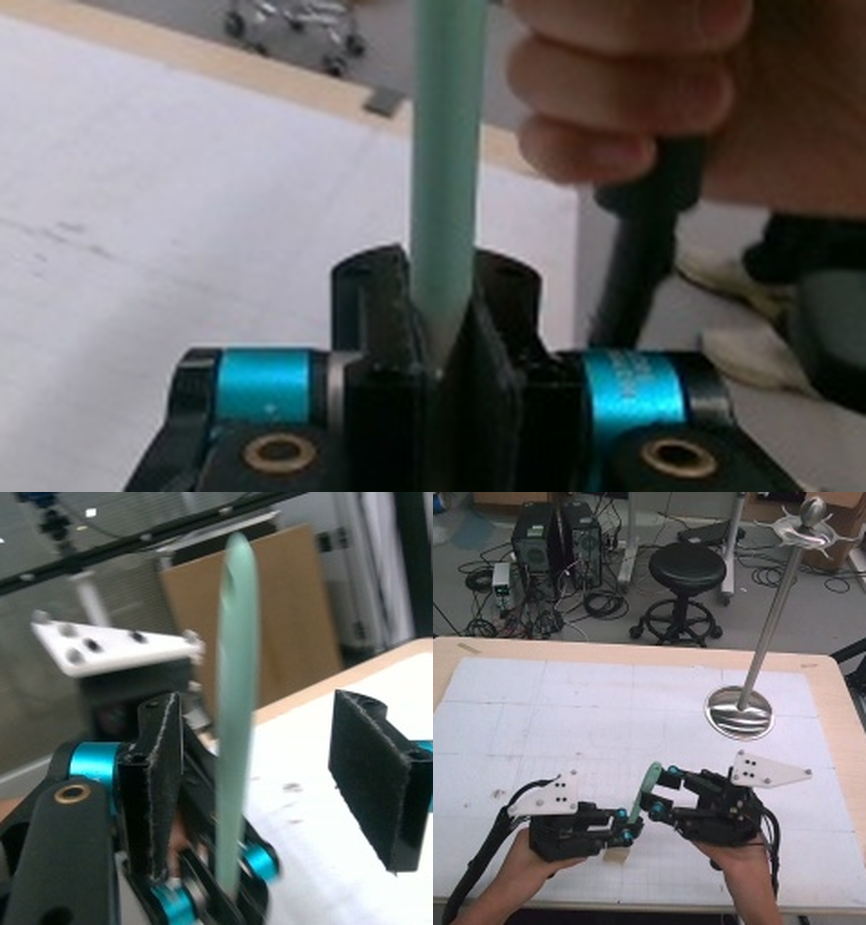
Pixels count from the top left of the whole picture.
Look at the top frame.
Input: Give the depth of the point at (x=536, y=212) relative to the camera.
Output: Around 46.1 cm.
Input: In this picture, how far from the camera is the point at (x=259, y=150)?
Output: About 43.6 cm.
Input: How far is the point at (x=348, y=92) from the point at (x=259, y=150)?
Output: Estimated: 14.9 cm.
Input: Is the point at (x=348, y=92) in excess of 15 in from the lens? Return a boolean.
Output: True
